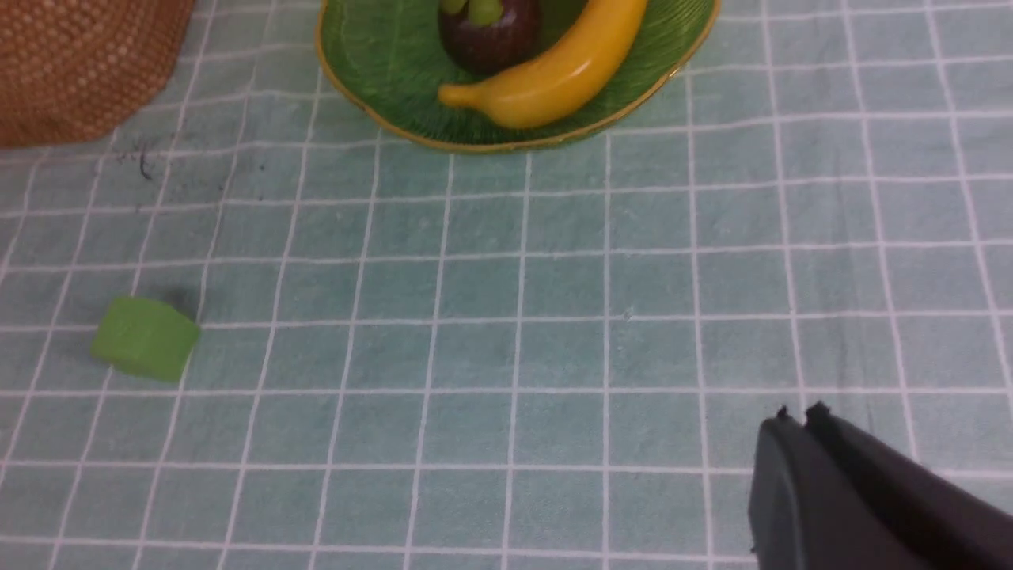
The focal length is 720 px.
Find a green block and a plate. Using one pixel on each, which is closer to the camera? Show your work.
Green block: at (145, 338), depth ≈ 39.0 cm
Plate: at (379, 88), depth ≈ 46.3 cm
Compare the depths: 39.0 < 46.3
Closer: green block
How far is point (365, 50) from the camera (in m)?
0.474
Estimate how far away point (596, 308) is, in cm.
39.0
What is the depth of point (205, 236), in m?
0.450
